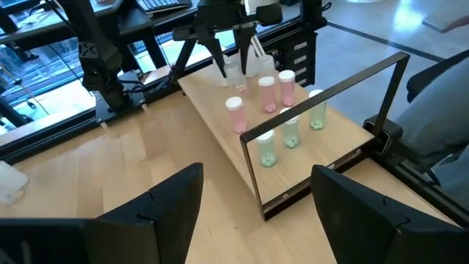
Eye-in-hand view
If you push the small round bottle seen at column 319, row 122 sideways from its left side, as seen from the camera, does it move toward the gripper or away from the gripper? away from the gripper
Is there more horizontal room between the small round bottle seen at column 319, row 122 and the right edge of the photo than between it and the left edge? no
Would moving the gripper right in the camera's view bring it closer to the pinkish bottle seen at column 287, row 74? yes
A horizontal line sweeps up the photo from the bottom edge. Which of the pinkish bottle seen at column 287, row 74 or the translucent bottle seen at column 266, row 142 does it touch first? the translucent bottle
